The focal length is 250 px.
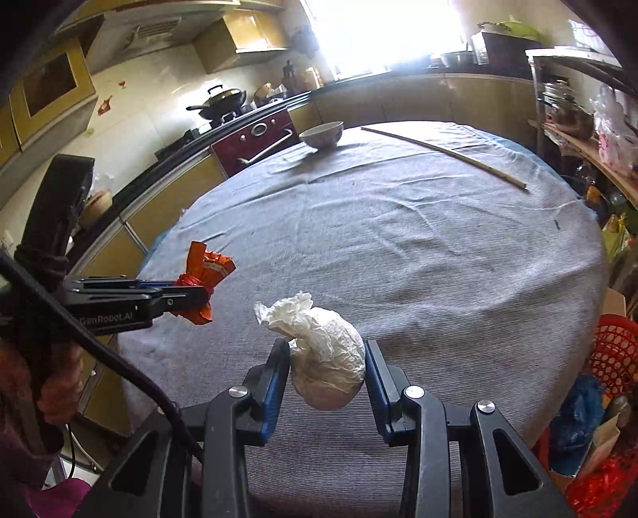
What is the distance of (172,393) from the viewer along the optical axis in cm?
19.4

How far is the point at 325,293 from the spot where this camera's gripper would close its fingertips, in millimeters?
97

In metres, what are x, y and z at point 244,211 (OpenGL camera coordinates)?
(-0.149, 0.133, -0.438)

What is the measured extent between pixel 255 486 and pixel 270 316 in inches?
4.91

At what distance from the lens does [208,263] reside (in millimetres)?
194

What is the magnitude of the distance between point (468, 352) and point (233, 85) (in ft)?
6.845

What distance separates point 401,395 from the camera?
0.077 meters

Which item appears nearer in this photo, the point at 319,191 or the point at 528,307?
the point at 528,307

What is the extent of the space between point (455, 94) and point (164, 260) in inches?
62.28

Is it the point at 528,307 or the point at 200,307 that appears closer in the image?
the point at 528,307

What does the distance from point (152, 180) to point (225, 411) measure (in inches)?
30.95

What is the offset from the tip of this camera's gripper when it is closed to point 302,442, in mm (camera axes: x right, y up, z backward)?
(-15, -70, -6)

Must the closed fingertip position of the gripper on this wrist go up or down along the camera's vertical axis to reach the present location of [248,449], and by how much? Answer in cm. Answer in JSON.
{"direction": "down", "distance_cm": 8.5}

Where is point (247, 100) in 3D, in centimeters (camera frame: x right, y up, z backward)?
(-58.8, 141.5, -146.6)

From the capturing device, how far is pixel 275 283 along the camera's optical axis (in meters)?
0.256

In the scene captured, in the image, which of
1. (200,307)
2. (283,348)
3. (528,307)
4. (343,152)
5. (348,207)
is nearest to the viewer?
(283,348)

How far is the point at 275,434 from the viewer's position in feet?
0.472

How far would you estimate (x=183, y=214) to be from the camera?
59.5 centimetres

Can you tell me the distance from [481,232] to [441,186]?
0.109m

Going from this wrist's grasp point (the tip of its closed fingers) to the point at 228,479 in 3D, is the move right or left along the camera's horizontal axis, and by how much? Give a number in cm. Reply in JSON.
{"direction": "left", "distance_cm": 2.4}

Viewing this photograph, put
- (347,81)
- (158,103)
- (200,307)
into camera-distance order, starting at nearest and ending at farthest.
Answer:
1. (200,307)
2. (158,103)
3. (347,81)

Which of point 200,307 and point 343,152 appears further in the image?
point 343,152

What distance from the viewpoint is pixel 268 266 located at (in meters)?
0.283

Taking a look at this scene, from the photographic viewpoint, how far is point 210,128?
3.666ft

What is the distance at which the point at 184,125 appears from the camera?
1.090 meters

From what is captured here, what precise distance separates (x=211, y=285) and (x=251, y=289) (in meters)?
0.072

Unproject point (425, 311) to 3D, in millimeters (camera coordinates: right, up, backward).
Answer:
(77, -23, -172)
